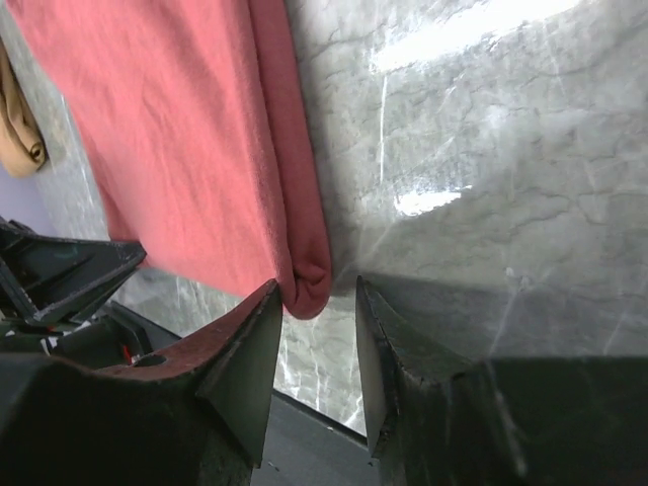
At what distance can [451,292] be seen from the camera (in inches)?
4.84

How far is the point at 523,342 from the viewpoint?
111mm

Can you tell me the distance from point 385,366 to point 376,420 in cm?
2.2

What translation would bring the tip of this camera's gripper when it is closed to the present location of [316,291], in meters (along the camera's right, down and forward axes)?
(-0.001, 0.001, 0.005)

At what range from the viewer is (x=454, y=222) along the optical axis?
0.114 m

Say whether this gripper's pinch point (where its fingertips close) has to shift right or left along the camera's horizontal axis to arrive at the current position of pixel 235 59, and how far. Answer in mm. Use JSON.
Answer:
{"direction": "left", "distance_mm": 27}

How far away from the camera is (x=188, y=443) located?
61 millimetres

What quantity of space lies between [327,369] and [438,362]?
0.402 ft

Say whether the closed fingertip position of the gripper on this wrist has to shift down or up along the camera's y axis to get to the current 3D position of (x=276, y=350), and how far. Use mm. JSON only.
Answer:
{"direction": "down", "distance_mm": 21}

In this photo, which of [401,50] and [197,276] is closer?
[401,50]

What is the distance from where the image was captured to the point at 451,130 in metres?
0.105

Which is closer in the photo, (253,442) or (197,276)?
(253,442)

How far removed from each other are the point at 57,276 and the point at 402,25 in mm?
301

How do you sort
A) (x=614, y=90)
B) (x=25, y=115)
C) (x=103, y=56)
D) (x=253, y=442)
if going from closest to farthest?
(x=614, y=90) < (x=253, y=442) < (x=103, y=56) < (x=25, y=115)

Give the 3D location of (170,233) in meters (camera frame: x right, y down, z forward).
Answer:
(-0.101, -0.005, 0.247)

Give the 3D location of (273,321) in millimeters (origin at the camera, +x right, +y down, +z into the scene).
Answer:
(-20, 27, 134)

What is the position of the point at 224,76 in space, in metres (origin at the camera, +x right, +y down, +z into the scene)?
(-0.040, -0.062, 0.148)

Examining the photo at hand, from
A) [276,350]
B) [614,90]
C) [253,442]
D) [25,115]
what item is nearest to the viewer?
[614,90]

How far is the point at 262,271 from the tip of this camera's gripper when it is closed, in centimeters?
3.9

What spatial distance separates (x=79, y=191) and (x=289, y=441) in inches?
13.97

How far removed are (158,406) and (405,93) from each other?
0.320 feet

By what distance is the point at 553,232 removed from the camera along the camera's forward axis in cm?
9.6

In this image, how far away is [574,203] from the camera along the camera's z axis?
0.296 feet

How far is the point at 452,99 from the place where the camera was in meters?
0.102

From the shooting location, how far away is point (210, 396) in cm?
6.7

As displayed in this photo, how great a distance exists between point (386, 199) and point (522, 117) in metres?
0.048

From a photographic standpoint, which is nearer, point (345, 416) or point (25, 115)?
point (345, 416)
